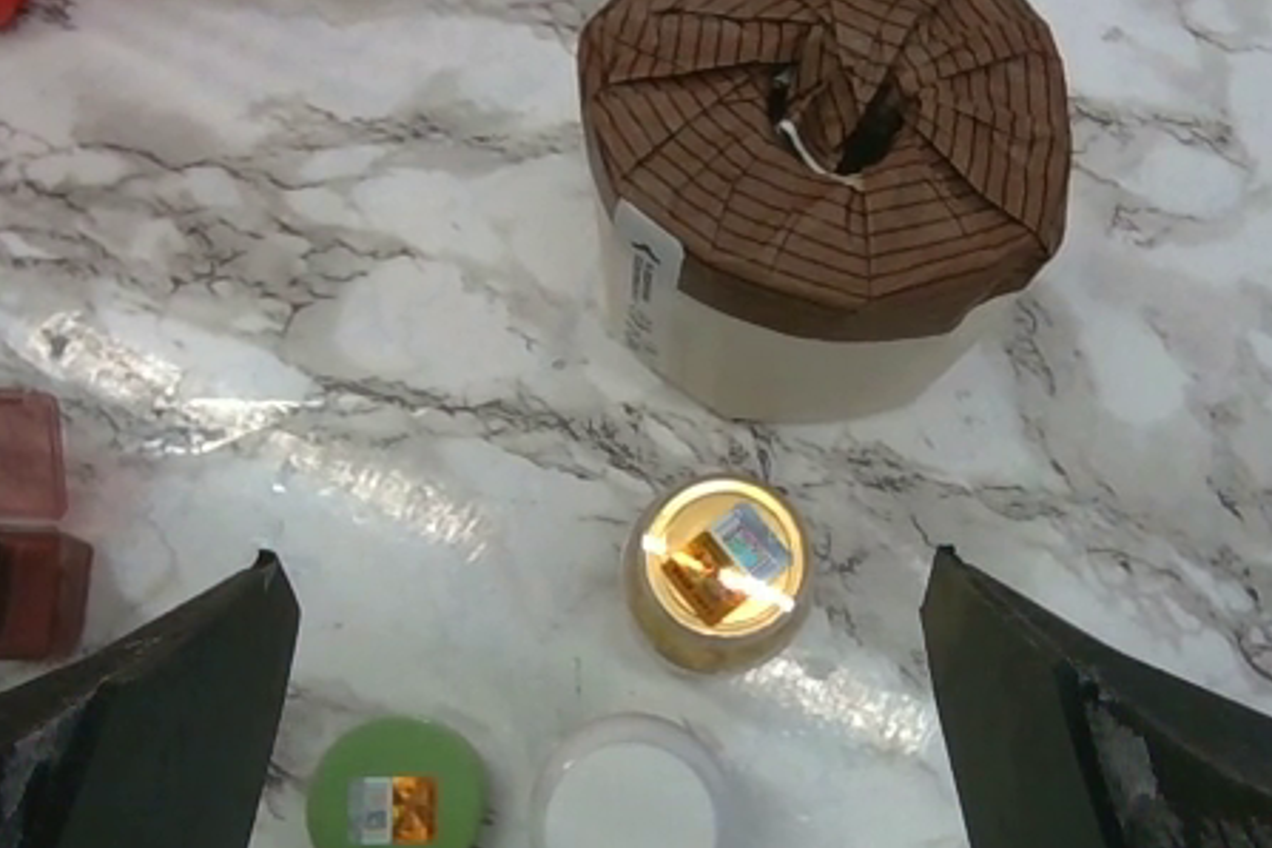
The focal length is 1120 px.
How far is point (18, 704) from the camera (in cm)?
9.9
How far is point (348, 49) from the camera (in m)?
0.388
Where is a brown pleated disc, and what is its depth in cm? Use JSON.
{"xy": [866, 29], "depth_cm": 26.0}
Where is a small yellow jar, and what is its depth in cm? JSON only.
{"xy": [715, 556], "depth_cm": 25.4}
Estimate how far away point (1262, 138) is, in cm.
38.3
